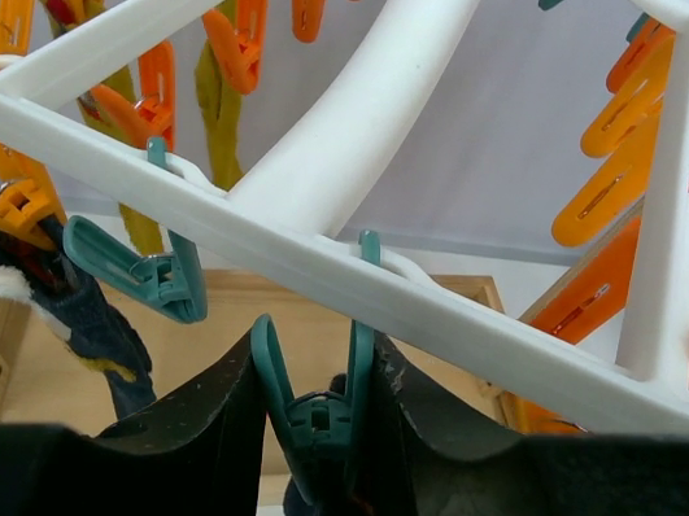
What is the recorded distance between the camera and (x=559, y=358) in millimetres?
102

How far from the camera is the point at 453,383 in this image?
1.964 feet

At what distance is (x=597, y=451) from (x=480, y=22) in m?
0.531

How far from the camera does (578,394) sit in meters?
0.104

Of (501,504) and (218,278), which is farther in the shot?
(218,278)

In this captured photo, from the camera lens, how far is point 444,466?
0.161ft

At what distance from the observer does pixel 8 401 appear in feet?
1.551

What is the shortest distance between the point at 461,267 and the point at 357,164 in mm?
615

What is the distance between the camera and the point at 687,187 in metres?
0.133

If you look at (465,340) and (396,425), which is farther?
(465,340)

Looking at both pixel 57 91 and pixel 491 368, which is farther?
pixel 57 91

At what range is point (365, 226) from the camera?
2.376ft

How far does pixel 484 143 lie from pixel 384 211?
16.2 cm

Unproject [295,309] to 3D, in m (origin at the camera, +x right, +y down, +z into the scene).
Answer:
(-0.059, 0.061, 0.607)

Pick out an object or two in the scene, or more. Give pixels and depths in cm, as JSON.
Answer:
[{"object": "teal peg", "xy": [318, 419], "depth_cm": 12.0}, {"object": "white crossbar", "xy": [302, 257], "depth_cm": 11.0}]

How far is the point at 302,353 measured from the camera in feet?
1.893

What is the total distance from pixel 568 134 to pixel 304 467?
1.965 ft

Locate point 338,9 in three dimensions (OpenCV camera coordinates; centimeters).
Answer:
(-0.6, -23.1, 47.0)
